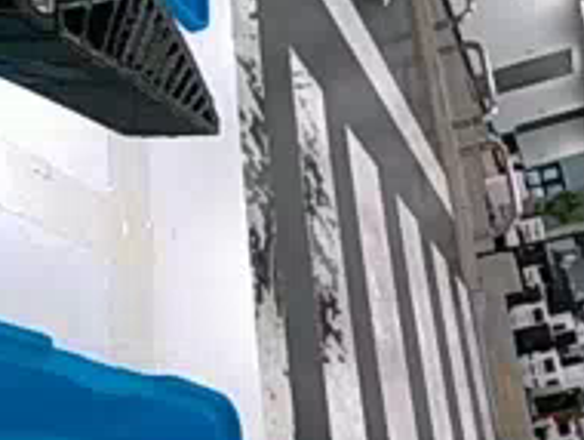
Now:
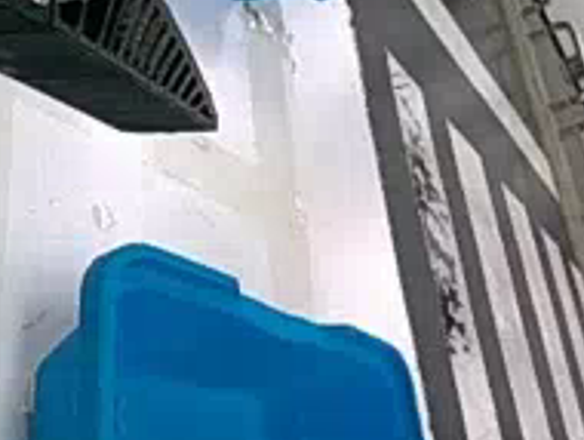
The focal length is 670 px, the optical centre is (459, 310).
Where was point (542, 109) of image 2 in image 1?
[444, 123]
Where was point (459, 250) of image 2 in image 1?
[344, 258]
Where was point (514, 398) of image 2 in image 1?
[385, 410]
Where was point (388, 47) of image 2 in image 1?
[292, 45]
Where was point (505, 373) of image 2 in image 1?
[379, 385]
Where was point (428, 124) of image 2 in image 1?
[326, 128]
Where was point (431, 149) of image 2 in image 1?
[326, 153]
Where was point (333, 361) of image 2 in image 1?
[157, 409]
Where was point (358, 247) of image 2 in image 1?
[211, 279]
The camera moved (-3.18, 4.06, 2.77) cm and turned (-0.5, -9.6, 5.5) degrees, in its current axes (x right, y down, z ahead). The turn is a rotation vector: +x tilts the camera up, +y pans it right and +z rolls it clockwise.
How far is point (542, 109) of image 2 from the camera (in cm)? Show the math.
In image 1: (444, 123)
Lens distortion: small
With the camera's turn undone = (444, 123) rotated by (0.5, 9.6, -5.5) degrees = (538, 112)
Disparity in x = 538 − 542 = -4 px, too small to triangulate
Depth by eye ≈ 723.3 cm
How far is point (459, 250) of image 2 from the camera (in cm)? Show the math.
In image 1: (344, 258)
Lens distortion: small
With the camera's turn undone = (344, 258) rotated by (0.5, 9.6, -5.5) degrees = (453, 259)
Disparity in y = 259 − 250 = 9 px, too small to triangulate
Depth by eye ≈ 336.6 cm
